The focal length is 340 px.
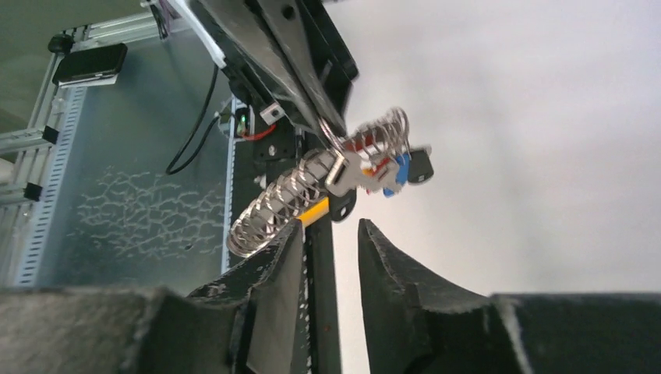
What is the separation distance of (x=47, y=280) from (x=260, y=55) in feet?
1.969

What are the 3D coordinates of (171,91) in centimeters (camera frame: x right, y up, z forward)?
(-31.7, 18.8, 65.4)

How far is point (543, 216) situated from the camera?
0.443 metres

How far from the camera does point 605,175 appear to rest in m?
0.448

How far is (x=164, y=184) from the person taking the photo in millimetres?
572

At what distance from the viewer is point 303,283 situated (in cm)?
46.9

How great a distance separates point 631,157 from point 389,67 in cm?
37.5

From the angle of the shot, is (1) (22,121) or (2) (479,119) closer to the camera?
(2) (479,119)

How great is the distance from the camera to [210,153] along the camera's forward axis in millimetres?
579

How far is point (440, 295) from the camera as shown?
0.229 ft

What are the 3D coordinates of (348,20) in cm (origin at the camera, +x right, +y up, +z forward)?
(2.9, 32.1, 64.2)

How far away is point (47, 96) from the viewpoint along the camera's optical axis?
0.718 metres

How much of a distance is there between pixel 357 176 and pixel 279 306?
0.111 m

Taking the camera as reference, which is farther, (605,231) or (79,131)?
(79,131)

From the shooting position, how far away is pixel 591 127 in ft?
1.565

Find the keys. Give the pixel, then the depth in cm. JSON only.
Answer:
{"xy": [405, 165], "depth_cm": 21.6}

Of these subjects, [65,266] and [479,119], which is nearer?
[479,119]

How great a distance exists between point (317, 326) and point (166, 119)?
1.529 feet
